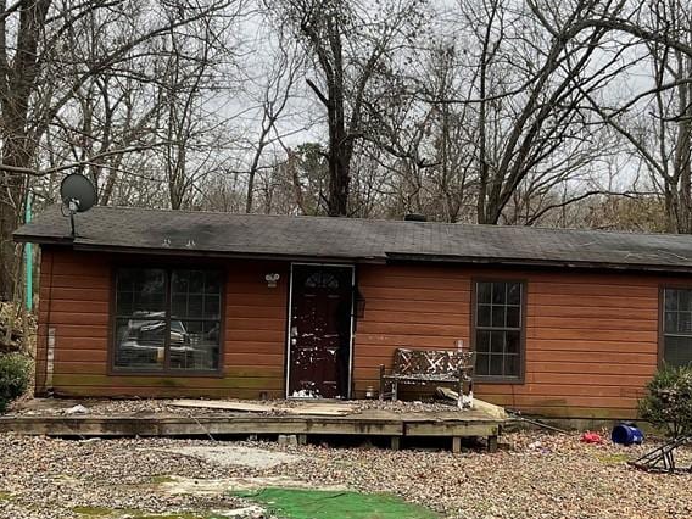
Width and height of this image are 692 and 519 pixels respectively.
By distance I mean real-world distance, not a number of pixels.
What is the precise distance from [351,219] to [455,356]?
328 cm

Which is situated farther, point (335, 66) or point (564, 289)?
point (335, 66)

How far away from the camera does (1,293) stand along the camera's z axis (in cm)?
2058

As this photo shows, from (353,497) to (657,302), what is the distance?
274 inches

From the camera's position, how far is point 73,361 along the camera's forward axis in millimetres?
11448

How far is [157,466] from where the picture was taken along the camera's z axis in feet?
26.2

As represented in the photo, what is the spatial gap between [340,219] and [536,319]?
3706 millimetres

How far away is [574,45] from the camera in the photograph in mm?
19798

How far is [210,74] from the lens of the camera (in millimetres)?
18315

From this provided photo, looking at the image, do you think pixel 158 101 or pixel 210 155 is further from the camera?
pixel 210 155

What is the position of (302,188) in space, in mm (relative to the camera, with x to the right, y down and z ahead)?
(-1330, -2223, 27069)

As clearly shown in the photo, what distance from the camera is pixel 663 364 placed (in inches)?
474

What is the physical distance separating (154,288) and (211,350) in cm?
113

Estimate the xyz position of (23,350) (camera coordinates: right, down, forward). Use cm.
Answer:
(-635, 181, 1727)

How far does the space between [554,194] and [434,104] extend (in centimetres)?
593

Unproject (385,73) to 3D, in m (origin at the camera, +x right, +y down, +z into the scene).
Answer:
(1.05, -4.80, 22.33)

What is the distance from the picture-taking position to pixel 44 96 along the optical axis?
1628 cm

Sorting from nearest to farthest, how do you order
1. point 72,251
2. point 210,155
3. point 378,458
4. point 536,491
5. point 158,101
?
point 536,491 < point 378,458 < point 72,251 < point 158,101 < point 210,155

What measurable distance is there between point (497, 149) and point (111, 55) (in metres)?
11.0

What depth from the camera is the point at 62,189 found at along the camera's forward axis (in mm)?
11096

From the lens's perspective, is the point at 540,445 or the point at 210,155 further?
the point at 210,155

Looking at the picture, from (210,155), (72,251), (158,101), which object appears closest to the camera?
(72,251)

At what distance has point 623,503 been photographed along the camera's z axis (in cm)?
745
